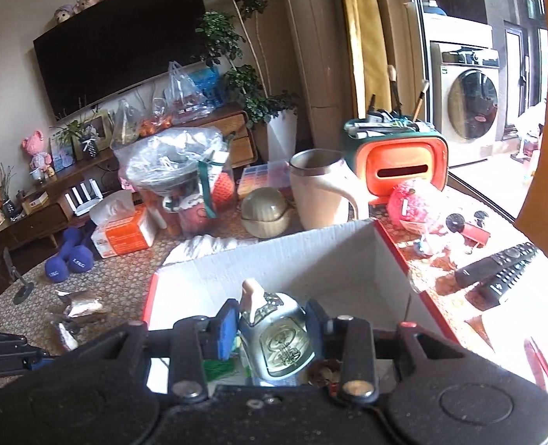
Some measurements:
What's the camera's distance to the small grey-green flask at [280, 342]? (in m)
0.129
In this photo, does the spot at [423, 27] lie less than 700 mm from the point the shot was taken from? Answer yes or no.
no
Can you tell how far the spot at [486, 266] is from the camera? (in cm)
33.0
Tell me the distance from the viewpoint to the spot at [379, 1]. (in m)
1.115
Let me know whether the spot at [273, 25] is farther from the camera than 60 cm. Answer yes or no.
yes
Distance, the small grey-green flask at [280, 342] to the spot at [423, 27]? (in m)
1.597
